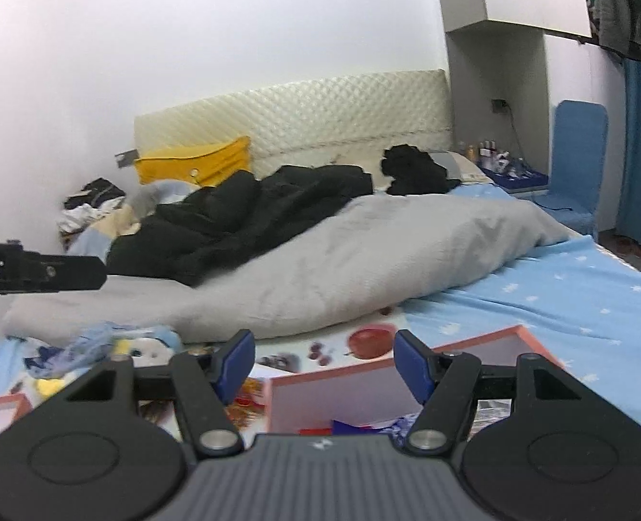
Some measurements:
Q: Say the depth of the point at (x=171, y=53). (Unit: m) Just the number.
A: 1.71
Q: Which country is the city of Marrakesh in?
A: Marrakesh is in Morocco.
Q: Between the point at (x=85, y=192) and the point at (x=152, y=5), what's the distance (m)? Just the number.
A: 1.19
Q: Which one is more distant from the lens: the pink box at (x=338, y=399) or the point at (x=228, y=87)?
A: point at (x=228, y=87)
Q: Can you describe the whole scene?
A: A black gripper with blue-padded fingers is in front of an unmade bed with a quilted cream headboard. A grey blanket, dark clothing and a yellow pillow lie on the bed, and an open box with pinkish-red edges is close to the gripper. A blue chair and white cabinets stand on the right.
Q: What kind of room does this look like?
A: A bedroom
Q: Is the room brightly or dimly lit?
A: Fairly brightly lit
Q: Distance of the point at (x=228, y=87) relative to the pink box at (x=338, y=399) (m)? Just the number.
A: 1.90
